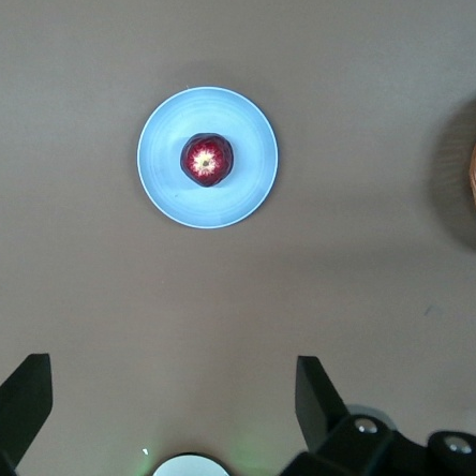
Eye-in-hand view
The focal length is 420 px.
(1) Relative to the gripper, is the apple @ <207, 160> on the left?
Solution: No
(2) Tell me the along-axis distance from the gripper's tips to the apple @ <207, 160>. In centimetres, please. Reply in plain English.
Solution: Roughly 37.7 cm.
